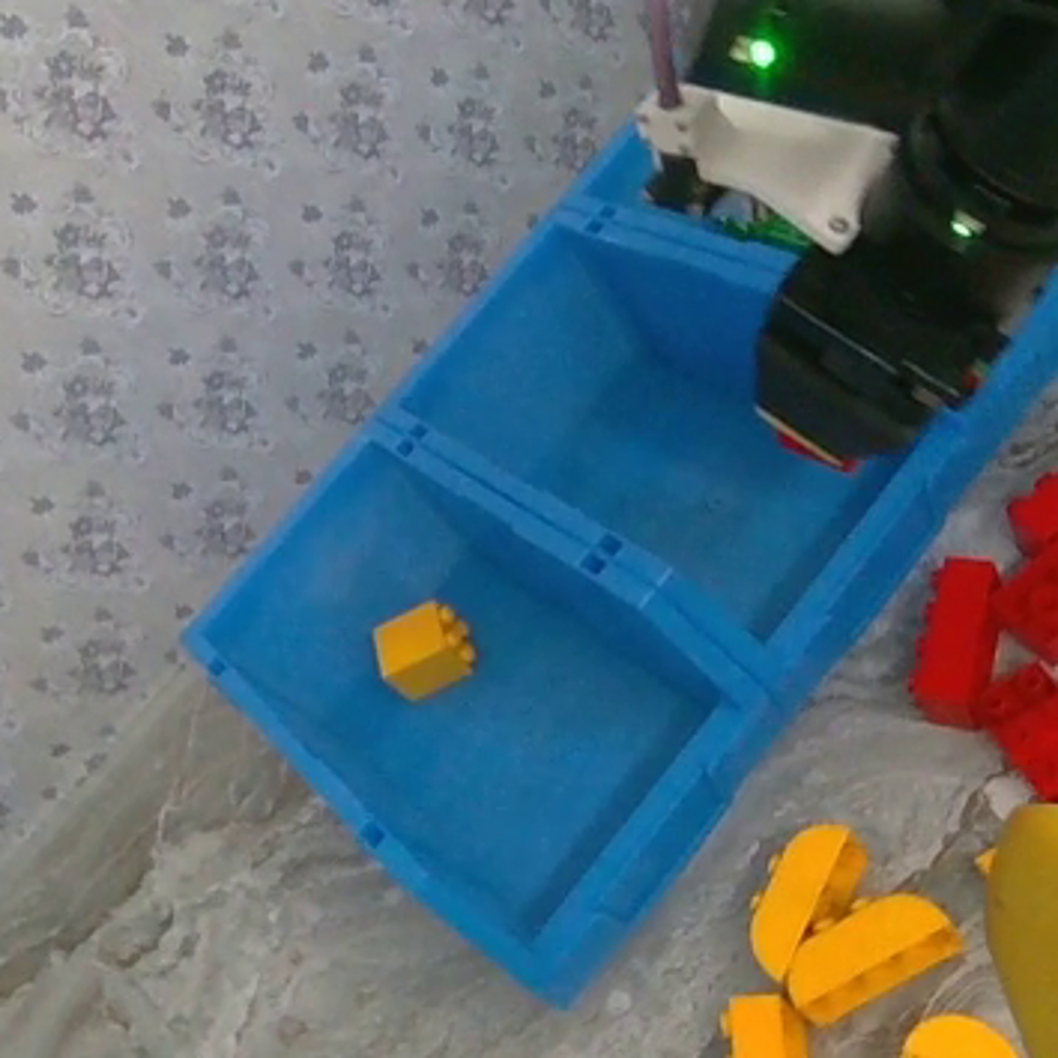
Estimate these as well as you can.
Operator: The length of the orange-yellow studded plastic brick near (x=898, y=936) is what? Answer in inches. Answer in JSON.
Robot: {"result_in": 2.4}
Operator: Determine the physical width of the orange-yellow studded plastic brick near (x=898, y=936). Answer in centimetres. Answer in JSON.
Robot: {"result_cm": 3.1}
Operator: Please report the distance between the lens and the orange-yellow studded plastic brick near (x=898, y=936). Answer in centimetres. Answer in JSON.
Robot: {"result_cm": 42.3}
